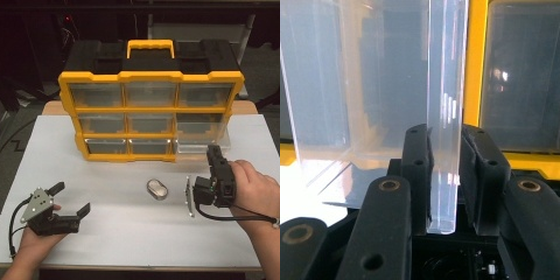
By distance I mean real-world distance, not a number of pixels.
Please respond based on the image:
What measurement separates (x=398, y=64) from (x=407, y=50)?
11 millimetres

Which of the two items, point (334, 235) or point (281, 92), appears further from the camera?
point (281, 92)

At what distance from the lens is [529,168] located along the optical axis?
0.206 meters

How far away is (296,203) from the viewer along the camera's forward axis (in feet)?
1.073

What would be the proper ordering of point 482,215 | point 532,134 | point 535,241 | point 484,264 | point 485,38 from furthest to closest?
point 484,264 > point 532,134 > point 485,38 > point 482,215 > point 535,241

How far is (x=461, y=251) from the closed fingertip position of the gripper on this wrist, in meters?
1.286

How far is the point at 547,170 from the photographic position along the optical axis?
203mm

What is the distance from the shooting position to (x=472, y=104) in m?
0.197

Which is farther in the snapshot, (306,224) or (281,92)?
(281,92)

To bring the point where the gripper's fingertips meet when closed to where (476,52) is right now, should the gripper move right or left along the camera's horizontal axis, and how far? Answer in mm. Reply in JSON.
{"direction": "right", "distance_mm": 30}

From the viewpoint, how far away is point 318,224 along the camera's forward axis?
2.45 inches

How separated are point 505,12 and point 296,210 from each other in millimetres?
320

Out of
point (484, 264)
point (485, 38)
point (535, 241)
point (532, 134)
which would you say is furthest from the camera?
point (484, 264)

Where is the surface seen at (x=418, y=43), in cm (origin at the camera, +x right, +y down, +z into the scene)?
(-0.1, -6.6, 17.4)

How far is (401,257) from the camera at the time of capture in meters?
0.049

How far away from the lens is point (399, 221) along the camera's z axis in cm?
5.9

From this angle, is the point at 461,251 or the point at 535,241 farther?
the point at 461,251

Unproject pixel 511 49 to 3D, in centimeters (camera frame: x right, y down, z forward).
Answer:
(6.8, -6.7, 18.7)

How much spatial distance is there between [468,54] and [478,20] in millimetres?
23

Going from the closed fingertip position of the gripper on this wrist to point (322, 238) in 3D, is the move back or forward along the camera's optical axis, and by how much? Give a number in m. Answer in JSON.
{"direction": "back", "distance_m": 0.054}

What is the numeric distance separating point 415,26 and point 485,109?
83 millimetres

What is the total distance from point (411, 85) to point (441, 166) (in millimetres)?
98

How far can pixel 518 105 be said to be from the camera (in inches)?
7.90

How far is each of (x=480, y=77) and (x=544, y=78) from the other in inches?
1.97

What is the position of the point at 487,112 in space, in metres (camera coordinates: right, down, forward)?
(0.054, -0.022, 0.205)

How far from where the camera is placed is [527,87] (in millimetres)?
195

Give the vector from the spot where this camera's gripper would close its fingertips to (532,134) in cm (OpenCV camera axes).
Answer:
(8.2, -1.1, 9.6)
